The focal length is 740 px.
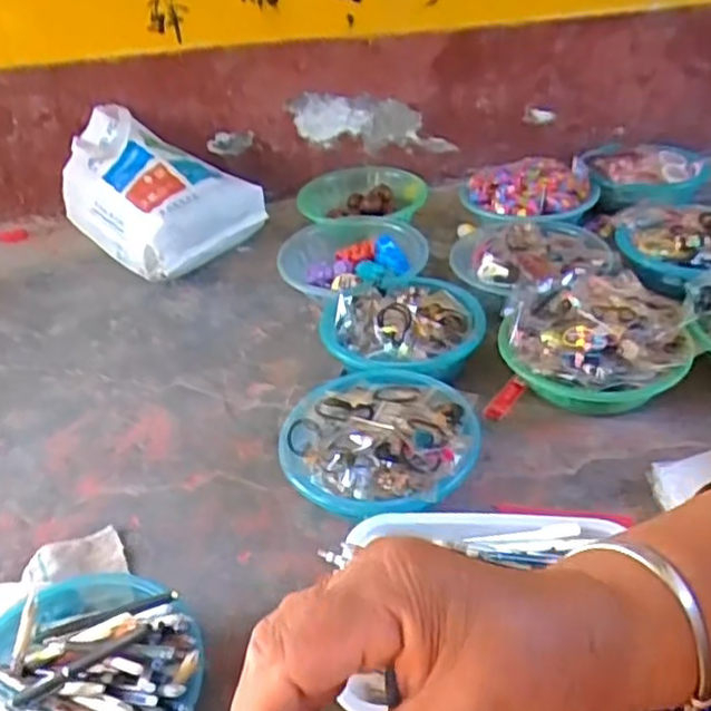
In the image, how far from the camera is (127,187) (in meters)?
1.360

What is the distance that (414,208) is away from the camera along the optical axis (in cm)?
149.5

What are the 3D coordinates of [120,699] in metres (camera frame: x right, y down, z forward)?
(-0.197, 0.288, 0.621)

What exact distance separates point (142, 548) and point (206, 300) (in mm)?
557

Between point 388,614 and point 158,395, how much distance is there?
0.935 m

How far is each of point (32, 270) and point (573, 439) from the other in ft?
3.532

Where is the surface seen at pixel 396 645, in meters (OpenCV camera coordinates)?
(0.011, 0.079, 0.200)

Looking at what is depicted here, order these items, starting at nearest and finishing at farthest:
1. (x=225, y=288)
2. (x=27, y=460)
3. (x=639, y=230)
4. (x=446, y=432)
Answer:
(x=446, y=432), (x=27, y=460), (x=639, y=230), (x=225, y=288)

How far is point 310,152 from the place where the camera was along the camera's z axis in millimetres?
1571

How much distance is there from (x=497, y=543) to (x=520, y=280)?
1.652 feet

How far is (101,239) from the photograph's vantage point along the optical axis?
146.6 centimetres

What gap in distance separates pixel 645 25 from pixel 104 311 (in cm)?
117.9

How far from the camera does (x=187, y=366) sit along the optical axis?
1.161 m

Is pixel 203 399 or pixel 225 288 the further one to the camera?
pixel 225 288

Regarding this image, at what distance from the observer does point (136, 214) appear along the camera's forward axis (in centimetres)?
134.3

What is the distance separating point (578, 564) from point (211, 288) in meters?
1.161

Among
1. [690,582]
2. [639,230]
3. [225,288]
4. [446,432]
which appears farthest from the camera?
[225,288]

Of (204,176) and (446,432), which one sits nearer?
(446,432)

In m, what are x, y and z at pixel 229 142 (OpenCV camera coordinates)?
(-0.267, -0.450, 1.562)

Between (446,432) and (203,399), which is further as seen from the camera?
(203,399)

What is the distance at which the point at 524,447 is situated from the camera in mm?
913

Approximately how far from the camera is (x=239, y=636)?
740mm

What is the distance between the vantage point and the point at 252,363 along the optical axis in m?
1.131
